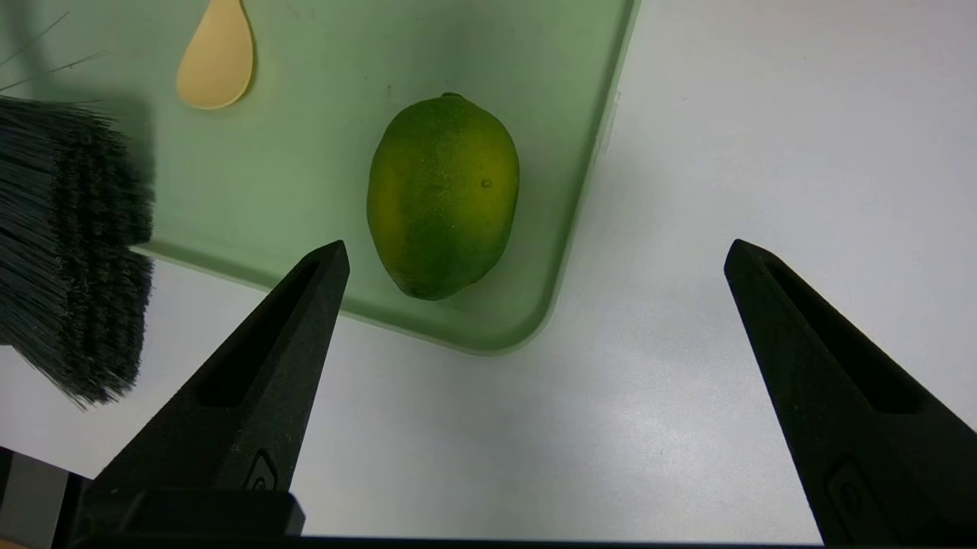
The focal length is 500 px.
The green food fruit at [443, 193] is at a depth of 18 cm.
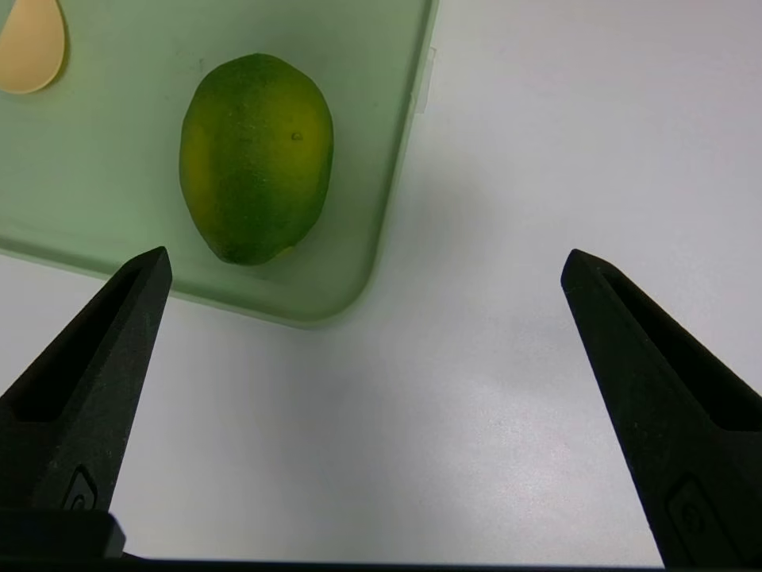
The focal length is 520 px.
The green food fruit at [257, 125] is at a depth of 19 cm.
